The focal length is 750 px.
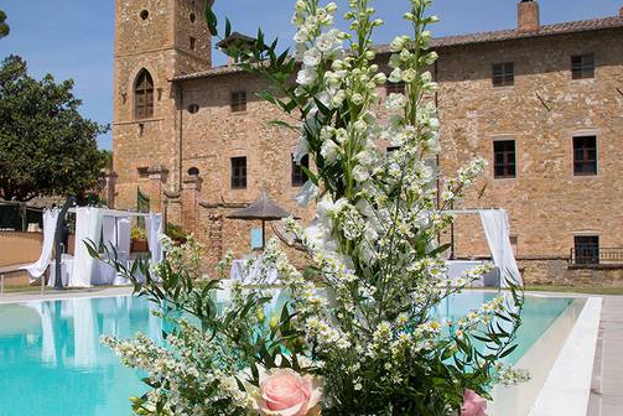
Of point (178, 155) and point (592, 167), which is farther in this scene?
point (178, 155)

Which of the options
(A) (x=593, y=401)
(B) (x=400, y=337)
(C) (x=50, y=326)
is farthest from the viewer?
(C) (x=50, y=326)

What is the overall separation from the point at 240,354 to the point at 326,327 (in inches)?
9.6

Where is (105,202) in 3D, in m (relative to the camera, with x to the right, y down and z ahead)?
(-8.08, -0.23, 28.80)

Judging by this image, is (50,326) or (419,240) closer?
(419,240)

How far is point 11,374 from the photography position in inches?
261

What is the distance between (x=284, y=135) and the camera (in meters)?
27.1

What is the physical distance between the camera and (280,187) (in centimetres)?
2624

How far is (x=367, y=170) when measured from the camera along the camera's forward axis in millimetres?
1260

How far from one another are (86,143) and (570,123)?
1647 cm

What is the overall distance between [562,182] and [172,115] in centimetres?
1383

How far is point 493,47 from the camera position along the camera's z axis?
80.6ft

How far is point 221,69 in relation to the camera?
28035mm

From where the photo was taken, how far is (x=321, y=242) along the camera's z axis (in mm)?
1275

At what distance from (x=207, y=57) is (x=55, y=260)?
1739 centimetres

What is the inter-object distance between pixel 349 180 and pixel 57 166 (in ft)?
87.5

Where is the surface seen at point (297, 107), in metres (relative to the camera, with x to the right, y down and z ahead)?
(-0.03, -0.18, 1.35)

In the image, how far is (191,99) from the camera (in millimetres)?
28389

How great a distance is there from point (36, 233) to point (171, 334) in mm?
20570

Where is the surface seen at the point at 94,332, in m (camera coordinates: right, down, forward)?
(-2.89, 1.67, 9.75)

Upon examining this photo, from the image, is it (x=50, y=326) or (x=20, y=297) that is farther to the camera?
(x=20, y=297)

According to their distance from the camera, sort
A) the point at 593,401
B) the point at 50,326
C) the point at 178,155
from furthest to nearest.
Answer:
the point at 178,155 > the point at 50,326 > the point at 593,401

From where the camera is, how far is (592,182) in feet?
77.6
